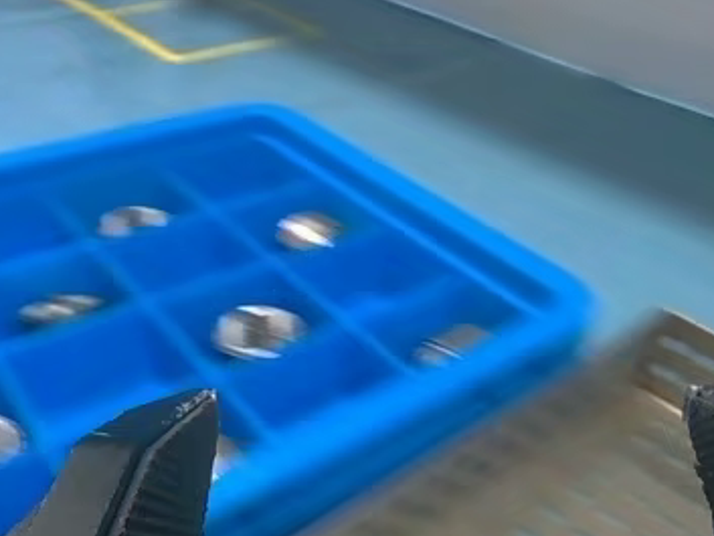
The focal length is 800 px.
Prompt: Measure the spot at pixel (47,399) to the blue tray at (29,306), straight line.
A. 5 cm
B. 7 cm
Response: A. 5 cm

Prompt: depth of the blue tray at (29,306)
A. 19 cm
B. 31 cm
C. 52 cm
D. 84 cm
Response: B. 31 cm

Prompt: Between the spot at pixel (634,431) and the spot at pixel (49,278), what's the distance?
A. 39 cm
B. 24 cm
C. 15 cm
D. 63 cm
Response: B. 24 cm

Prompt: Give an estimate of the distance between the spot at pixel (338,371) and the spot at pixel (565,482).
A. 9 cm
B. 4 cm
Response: A. 9 cm

